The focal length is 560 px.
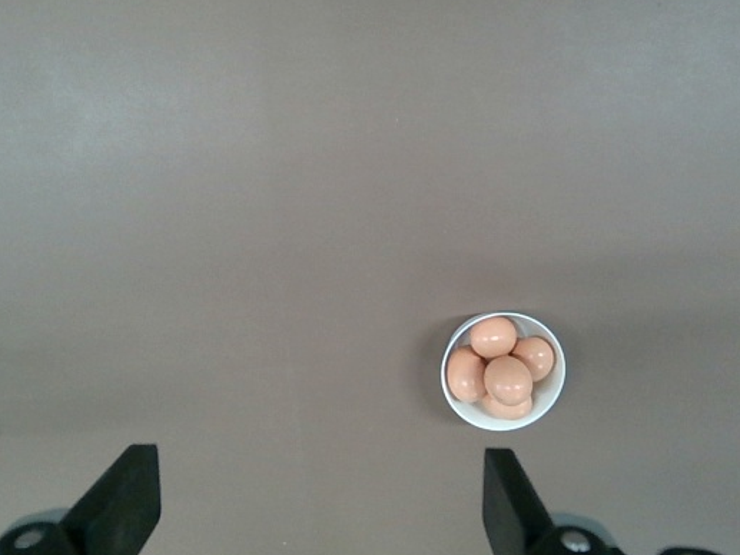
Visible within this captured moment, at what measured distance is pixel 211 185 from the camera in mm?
535

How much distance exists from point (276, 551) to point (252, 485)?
83mm

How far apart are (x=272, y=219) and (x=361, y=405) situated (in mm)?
213

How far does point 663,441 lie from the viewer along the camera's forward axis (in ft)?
1.943

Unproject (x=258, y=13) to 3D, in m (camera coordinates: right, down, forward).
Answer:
(-0.104, -0.246, 0.503)

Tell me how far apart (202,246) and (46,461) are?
11.58 inches

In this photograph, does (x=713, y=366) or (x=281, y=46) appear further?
(x=713, y=366)

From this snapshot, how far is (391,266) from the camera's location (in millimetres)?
553

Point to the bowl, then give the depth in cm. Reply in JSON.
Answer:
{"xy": [503, 371], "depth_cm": 50.9}

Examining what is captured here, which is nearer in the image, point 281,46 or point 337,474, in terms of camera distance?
point 281,46

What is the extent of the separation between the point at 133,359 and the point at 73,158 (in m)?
0.210

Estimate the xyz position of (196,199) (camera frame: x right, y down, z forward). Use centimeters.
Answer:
(-17.0, -7.7, 53.7)

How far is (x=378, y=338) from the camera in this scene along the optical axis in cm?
56.8

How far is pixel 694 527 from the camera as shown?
2.005 feet

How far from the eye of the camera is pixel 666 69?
20.35 inches

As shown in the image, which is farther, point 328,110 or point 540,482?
point 540,482

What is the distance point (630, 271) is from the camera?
55.6 centimetres

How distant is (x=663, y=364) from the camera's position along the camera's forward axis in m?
0.576
